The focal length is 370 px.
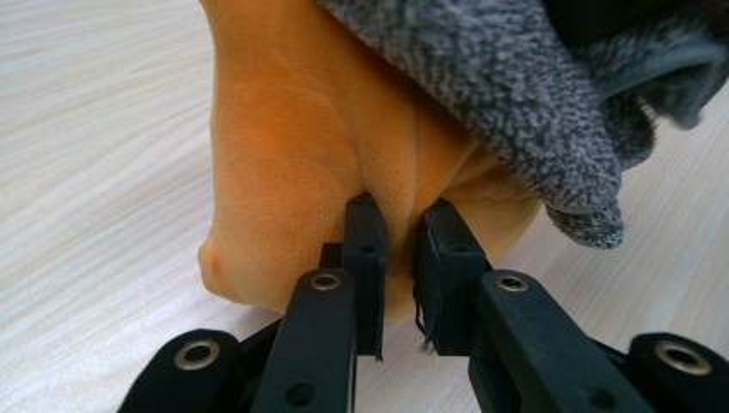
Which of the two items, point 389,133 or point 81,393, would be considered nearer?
point 389,133

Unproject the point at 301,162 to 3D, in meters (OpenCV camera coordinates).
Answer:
(-0.016, -0.011, 0.093)

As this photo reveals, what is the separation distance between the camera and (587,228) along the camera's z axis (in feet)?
0.346

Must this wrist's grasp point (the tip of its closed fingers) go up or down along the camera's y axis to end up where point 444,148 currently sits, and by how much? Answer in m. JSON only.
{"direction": "up", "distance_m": 0.021}

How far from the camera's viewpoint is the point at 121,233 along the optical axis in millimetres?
176

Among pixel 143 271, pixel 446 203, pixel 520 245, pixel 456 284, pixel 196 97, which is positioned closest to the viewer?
pixel 456 284

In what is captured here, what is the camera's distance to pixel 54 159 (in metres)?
0.198

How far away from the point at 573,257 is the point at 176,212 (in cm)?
20.6

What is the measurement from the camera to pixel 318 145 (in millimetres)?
92

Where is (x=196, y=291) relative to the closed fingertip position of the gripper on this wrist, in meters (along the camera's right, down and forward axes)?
(-0.083, 0.030, 0.050)

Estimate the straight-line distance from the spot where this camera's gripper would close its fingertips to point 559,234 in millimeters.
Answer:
133

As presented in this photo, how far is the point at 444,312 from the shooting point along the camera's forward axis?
7.6cm

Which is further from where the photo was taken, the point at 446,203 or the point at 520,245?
the point at 520,245

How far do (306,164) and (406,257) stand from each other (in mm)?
36

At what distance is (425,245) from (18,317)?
0.169 metres

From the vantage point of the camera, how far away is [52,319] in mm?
150

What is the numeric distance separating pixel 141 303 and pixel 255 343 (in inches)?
4.69

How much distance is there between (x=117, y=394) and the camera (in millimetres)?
137

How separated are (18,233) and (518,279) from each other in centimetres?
21.4

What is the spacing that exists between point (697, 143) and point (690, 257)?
4.42 inches

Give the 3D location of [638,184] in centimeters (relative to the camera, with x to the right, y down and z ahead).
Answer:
(17.3, -1.4, 23.4)

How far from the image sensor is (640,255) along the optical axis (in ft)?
0.660

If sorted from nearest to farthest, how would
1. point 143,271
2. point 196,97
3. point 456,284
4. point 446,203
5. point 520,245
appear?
point 456,284 → point 446,203 → point 143,271 → point 520,245 → point 196,97

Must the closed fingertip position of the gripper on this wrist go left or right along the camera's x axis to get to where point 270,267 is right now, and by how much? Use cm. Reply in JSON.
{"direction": "left", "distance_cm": 3.5}

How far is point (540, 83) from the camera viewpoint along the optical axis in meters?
0.077

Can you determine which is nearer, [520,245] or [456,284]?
[456,284]

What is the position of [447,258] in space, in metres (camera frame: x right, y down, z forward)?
(0.017, 0.011, 0.076)
